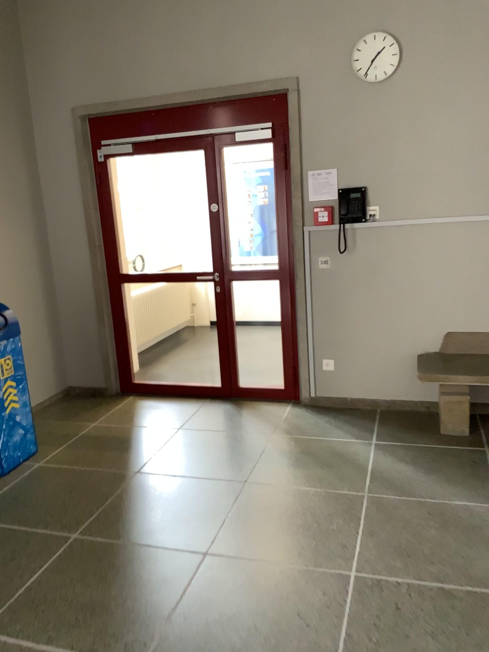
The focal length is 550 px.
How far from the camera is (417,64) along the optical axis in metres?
3.66

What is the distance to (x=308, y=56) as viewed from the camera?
3.86 meters

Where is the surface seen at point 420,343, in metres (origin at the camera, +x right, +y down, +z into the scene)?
(1.31, 0.19, 4.05)

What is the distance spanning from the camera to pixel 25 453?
3.66 meters

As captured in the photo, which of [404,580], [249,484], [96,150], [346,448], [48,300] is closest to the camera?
[404,580]

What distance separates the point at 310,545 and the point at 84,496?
137 centimetres

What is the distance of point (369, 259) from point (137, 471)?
2.21 metres

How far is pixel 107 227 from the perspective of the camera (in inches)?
185

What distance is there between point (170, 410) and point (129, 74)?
8.85 feet

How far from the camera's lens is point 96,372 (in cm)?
495

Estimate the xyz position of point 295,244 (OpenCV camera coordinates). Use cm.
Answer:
(40, -57, 420)

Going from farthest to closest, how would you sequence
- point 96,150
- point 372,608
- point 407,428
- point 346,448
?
point 96,150, point 407,428, point 346,448, point 372,608

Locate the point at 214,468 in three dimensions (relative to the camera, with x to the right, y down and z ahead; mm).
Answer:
(-186, 943, 3432)

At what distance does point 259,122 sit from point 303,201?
2.22ft

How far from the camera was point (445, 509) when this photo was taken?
2.82m

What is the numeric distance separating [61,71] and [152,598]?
400 cm

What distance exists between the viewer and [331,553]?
253 centimetres

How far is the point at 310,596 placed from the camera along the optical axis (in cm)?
227

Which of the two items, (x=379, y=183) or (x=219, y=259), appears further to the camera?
(x=219, y=259)

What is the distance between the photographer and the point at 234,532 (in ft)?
9.00

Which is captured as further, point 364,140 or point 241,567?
point 364,140

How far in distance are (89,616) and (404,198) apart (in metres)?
3.19

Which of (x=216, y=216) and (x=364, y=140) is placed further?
(x=216, y=216)
